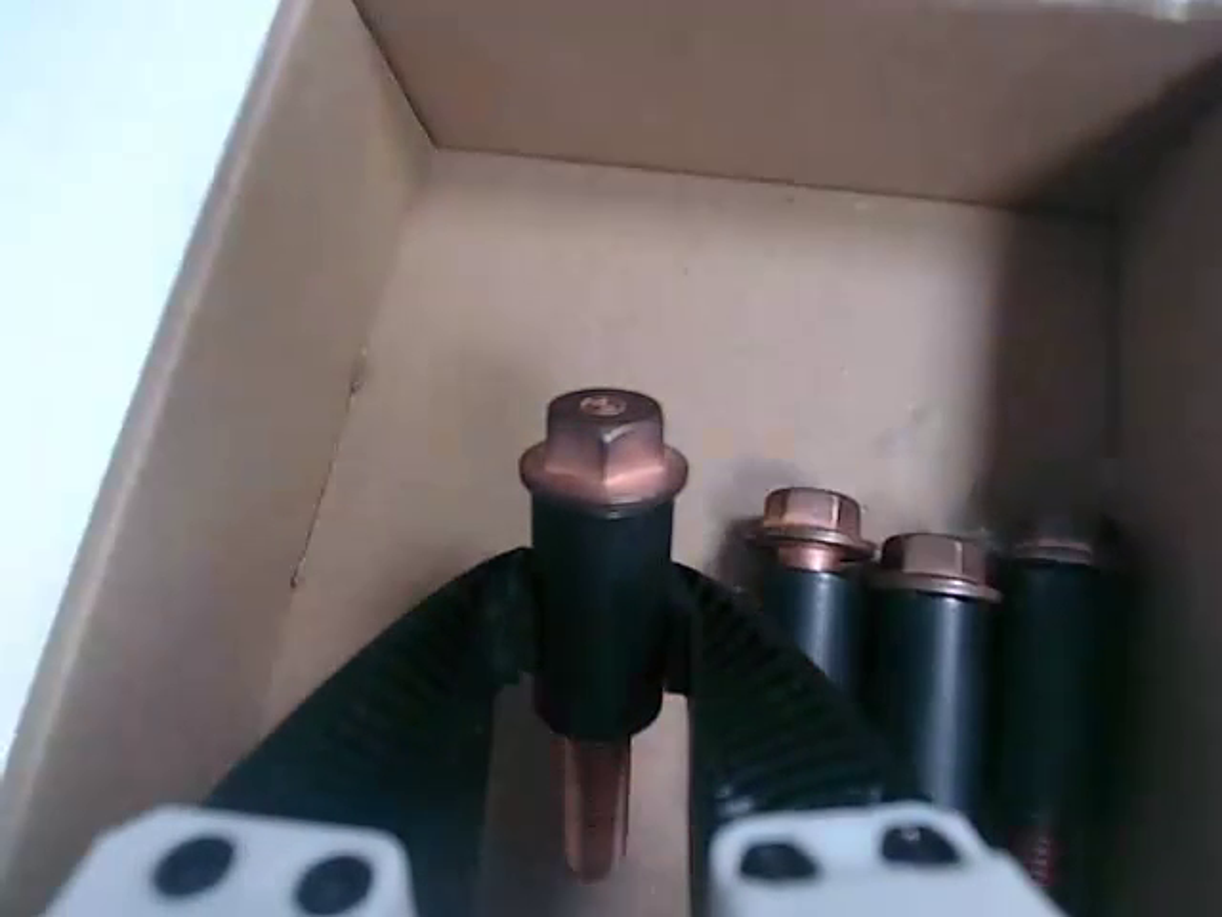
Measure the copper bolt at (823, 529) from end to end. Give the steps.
True size ≈ 1.7 cm
Edges: (757, 529), (860, 529)
Size in the image = 860 - 757 = 103 px
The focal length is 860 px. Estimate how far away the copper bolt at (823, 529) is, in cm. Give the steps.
Depth = focal length * true size / size in the image = 860 * 1.7 / 103 = 14.2 cm
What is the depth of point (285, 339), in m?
0.146
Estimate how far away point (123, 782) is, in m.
0.121
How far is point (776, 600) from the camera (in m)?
0.138
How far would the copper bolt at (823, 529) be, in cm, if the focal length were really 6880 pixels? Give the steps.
Depth = focal length * true size / size in the image = 6880 * 1.7 / 103 = 113.6 cm
